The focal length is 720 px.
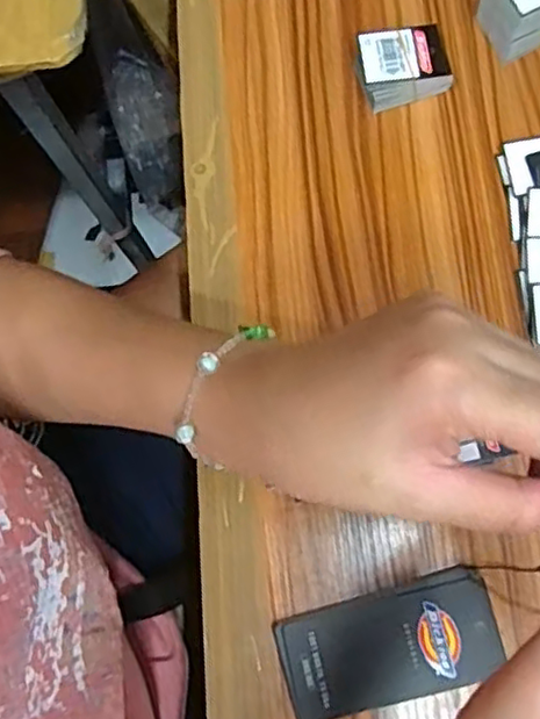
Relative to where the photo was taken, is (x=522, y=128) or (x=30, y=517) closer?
(x=30, y=517)

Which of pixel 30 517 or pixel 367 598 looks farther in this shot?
pixel 367 598

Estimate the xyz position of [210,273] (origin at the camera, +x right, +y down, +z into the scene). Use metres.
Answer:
(-0.035, -0.053, 0.436)

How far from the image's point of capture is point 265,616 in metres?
0.39

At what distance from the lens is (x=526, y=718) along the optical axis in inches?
7.56

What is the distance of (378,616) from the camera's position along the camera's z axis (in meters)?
0.39

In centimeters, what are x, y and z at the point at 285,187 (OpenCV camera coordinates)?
(1.0, -10.8, 44.6)

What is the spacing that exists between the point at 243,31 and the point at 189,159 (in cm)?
9.8

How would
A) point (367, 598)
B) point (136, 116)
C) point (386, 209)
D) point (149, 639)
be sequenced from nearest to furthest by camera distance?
point (367, 598), point (386, 209), point (149, 639), point (136, 116)

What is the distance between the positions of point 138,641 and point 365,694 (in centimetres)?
17.7

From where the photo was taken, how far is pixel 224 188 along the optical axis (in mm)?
448

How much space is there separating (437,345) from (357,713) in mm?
257

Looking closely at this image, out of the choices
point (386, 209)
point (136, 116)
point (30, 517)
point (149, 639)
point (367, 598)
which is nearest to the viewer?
point (30, 517)

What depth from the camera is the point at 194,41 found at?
47.0 cm

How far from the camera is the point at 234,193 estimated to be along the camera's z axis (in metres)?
0.45

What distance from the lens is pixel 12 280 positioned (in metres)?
0.33

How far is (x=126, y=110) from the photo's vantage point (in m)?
0.67

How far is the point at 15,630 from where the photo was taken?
0.24 meters

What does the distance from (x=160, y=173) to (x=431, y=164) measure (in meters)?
0.35

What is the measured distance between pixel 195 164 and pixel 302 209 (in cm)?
7.4

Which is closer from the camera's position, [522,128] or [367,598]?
[367,598]

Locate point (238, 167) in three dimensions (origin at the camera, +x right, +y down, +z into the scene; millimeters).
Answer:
(-19, -121, 451)

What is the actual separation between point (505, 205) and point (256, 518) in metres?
0.24
